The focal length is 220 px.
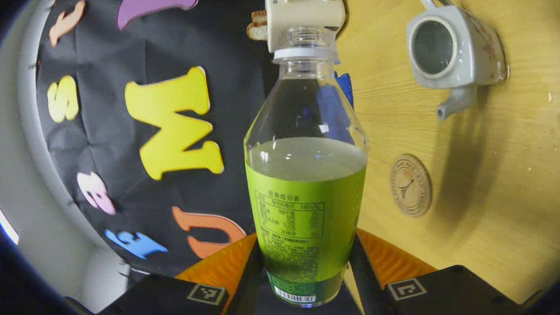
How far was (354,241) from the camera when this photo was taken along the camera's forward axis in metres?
0.12

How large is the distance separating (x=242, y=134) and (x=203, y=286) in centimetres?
48.3

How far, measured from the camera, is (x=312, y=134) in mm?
83

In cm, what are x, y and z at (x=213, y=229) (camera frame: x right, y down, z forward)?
(-22.9, 27.5, 65.5)

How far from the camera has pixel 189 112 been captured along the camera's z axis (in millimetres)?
513

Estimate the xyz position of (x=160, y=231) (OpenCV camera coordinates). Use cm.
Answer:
(-46.8, 33.0, 68.8)

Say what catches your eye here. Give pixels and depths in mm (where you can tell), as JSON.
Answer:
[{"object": "clear water bottle", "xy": [305, 166]}, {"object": "round coaster", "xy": [409, 184], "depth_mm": 289}, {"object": "teapot", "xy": [451, 49]}]

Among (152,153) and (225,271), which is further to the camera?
(152,153)

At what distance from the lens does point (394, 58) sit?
256 millimetres

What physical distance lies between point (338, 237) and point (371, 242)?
0.04 meters

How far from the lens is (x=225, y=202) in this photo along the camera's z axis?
0.61 m

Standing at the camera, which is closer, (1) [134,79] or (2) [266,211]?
(2) [266,211]

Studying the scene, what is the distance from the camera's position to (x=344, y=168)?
0.270ft

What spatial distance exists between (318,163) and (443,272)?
3.22 inches

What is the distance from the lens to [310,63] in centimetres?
8.4

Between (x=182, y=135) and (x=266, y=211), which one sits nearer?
(x=266, y=211)

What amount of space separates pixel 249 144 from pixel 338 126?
4.0 cm

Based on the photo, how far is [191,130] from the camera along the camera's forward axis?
0.53 meters
